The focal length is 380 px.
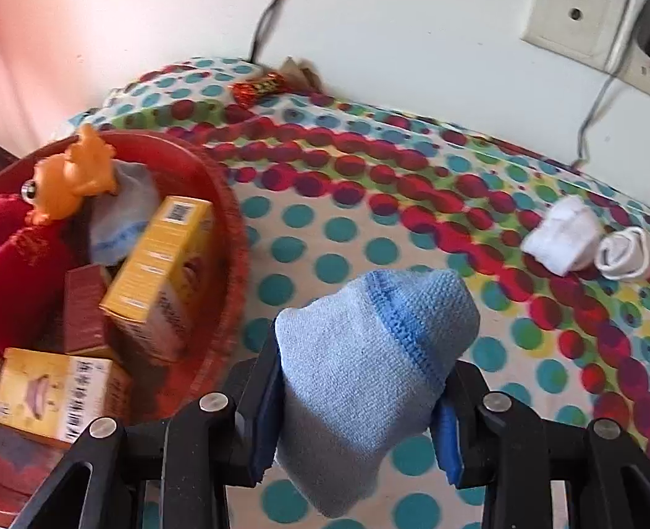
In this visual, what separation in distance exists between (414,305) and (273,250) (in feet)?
0.60

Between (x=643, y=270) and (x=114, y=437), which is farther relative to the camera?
(x=643, y=270)

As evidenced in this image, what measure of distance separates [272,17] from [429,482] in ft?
1.44

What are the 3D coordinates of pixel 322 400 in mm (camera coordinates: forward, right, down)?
(87, -1, 33)

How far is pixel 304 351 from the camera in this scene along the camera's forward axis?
0.09 m

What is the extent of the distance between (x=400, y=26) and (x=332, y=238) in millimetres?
220

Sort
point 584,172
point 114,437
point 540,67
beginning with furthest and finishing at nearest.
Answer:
point 584,172 → point 540,67 → point 114,437

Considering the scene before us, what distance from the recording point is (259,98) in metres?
0.38

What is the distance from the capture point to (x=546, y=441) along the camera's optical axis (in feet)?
0.20

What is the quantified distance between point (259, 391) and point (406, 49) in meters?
0.35

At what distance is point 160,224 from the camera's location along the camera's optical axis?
8.09 inches

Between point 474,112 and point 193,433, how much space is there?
1.214 ft

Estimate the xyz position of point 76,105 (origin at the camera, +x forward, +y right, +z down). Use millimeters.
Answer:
(659, -562, -334)

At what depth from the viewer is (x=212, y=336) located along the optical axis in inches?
8.62

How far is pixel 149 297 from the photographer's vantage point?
176 mm

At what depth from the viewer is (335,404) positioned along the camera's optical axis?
0.09 metres

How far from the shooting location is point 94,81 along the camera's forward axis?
0.57m

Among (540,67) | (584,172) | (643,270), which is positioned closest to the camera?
(643,270)

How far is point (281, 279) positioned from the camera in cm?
24.6

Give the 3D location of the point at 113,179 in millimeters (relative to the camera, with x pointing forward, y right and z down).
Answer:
(238, -153, -57)

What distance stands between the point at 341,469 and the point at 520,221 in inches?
10.32

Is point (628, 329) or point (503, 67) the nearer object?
point (628, 329)

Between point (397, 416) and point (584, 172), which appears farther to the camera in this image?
point (584, 172)
